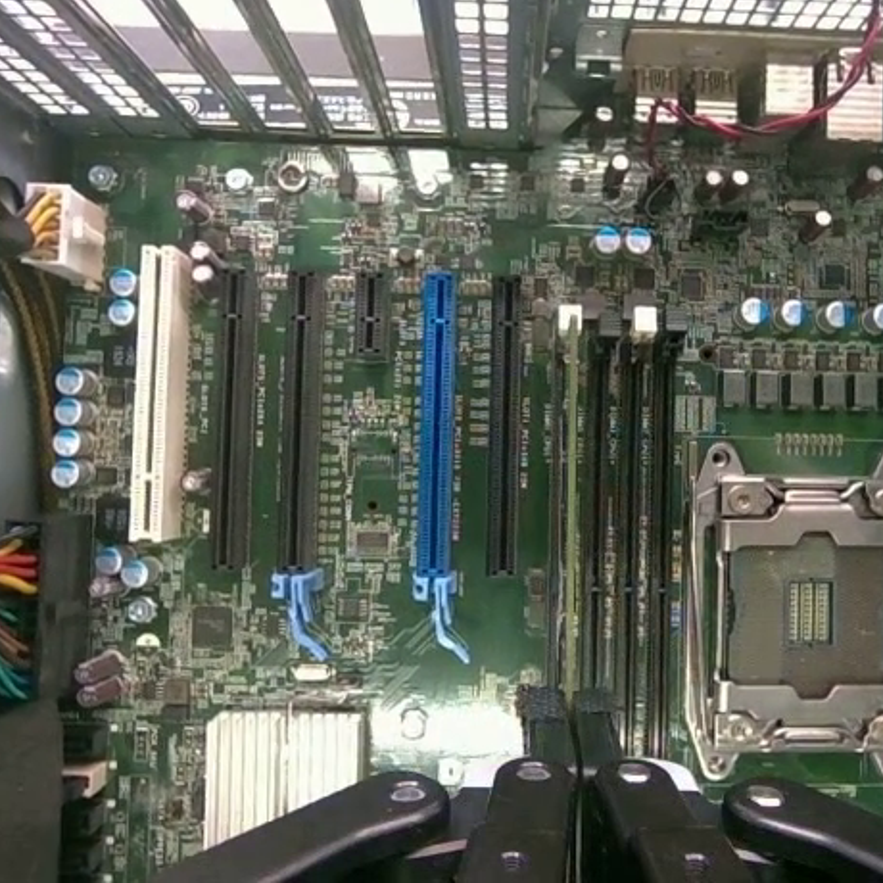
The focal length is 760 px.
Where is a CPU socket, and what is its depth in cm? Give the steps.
Position in the image: (807, 613)
Opposite edges: (815, 478), (815, 751)
Span in the image = 751 - 478 = 273 px
Physical span: about 8.3 cm
Depth = focal length * physical span / span in the image = 760 * 8.3 / 273 = 23.1 cm
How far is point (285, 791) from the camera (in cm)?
21.8
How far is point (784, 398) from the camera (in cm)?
23.4
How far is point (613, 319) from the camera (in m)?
0.218
